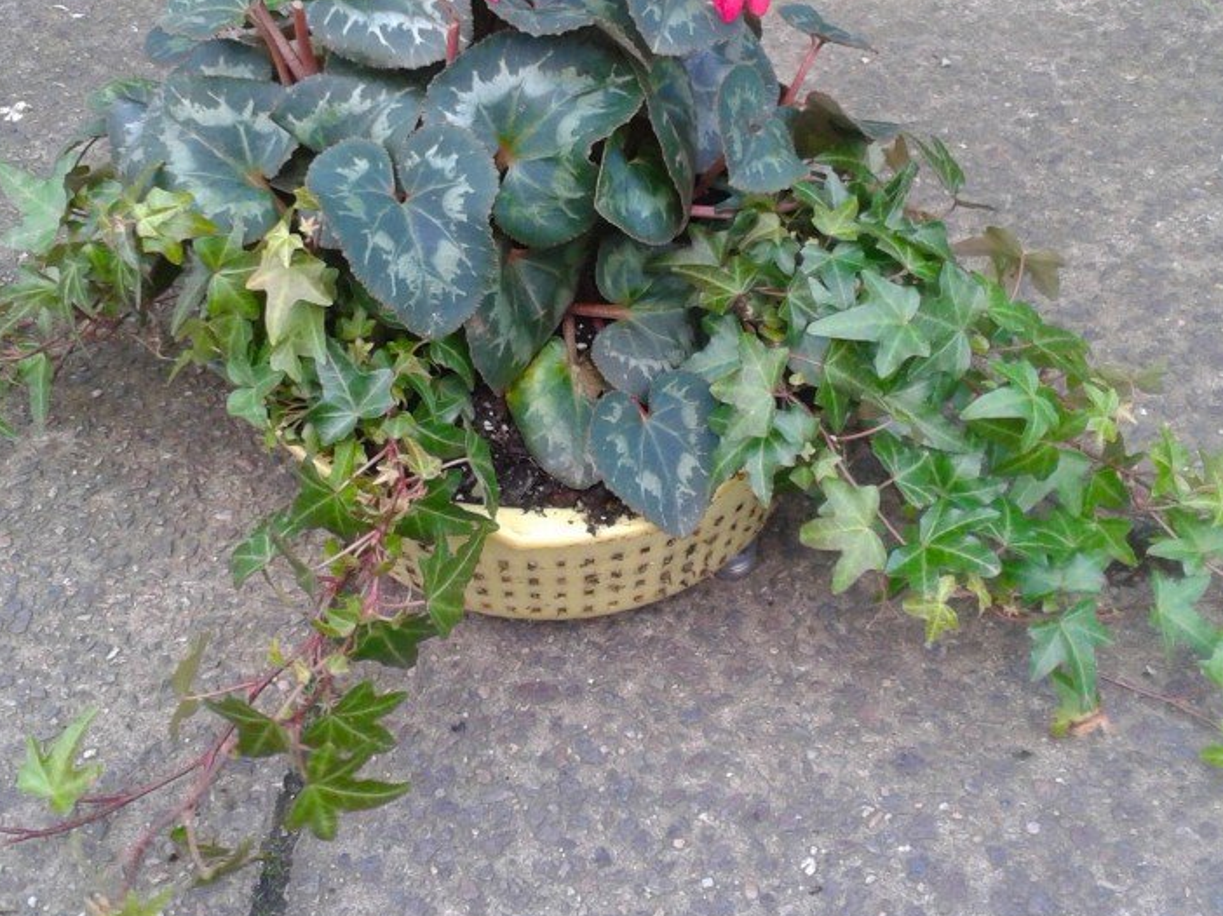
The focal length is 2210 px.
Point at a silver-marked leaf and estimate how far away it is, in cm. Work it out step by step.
Pixel: (417, 225)
Opposite edges: (371, 141), (464, 321)
Apparent size = √((464 - 371)² + (321 - 141)²) = 203 px
Actual size ≈ 11.1 cm
Distance = focal length · actual size / apparent size = 2210 · 11.1 / 203 = 120.8 cm
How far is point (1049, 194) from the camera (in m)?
1.758
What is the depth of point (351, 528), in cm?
125.2
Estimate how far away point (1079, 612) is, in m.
1.274
